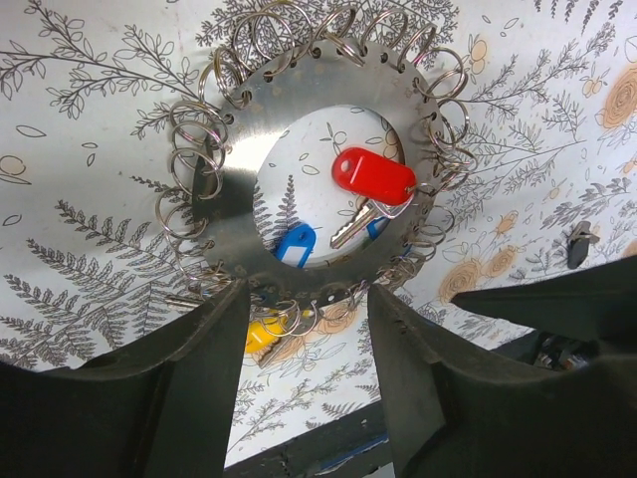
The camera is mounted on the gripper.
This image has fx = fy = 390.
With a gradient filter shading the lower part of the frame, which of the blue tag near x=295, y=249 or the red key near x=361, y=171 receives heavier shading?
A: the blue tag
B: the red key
A

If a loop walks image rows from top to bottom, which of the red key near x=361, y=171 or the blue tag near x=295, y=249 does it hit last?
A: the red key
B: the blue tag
B

